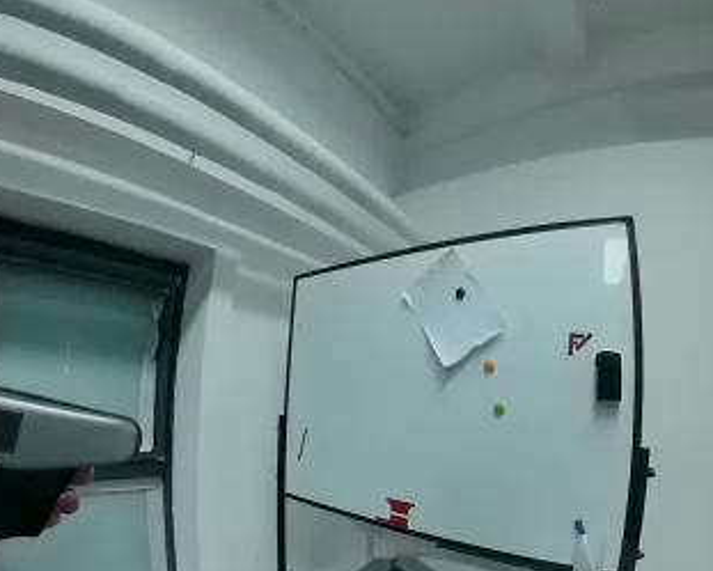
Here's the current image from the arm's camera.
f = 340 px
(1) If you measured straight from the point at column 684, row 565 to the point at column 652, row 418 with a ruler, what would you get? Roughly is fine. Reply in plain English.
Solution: My estimate is 639 mm.
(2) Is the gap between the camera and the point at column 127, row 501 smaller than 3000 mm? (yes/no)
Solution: Yes.
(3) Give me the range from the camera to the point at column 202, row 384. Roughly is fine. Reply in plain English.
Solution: It's roughly 1260 mm from the lens.
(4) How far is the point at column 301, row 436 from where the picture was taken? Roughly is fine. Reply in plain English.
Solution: 1218 mm from the camera.
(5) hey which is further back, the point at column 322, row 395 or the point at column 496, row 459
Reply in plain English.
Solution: The point at column 322, row 395 is more distant.
